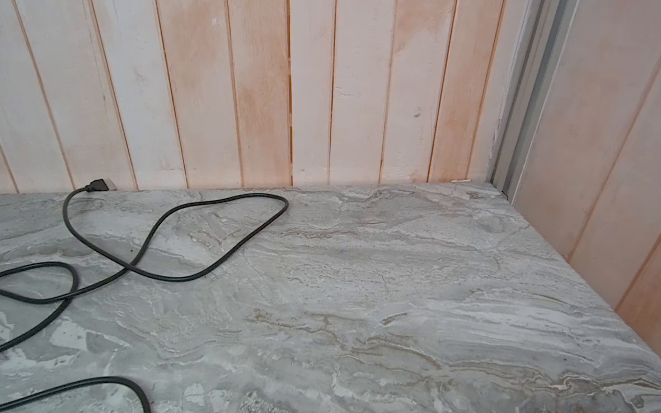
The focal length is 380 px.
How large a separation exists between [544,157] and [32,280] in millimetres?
537

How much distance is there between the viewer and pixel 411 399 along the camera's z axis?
22.4cm

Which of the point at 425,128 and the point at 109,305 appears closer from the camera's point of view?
the point at 109,305

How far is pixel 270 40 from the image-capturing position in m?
0.44

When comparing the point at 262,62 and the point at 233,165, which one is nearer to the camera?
the point at 262,62

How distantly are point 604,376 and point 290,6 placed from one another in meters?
0.42

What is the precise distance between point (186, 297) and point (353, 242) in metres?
0.16

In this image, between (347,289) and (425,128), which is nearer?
(347,289)

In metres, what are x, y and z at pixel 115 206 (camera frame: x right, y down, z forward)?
(-0.237, 0.001, 0.411)

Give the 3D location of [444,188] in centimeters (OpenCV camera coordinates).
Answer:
(13.9, -1.9, 47.2)

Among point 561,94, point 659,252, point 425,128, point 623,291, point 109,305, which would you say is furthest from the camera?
point 425,128

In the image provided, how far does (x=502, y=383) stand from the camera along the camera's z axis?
0.775 ft

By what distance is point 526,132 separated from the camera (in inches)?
18.62

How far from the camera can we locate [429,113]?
0.49 m

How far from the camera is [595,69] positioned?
0.39 meters

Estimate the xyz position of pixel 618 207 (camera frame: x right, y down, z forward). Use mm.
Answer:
(272, 3, 363)

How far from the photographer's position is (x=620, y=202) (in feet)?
1.18

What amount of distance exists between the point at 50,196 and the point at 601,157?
587 millimetres

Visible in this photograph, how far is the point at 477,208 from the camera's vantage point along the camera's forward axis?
431mm

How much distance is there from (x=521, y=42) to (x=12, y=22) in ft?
1.83

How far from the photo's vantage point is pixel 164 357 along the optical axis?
0.800 ft

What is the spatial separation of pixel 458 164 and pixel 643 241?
0.23 metres

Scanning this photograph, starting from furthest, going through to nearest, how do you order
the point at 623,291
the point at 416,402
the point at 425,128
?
the point at 425,128
the point at 623,291
the point at 416,402
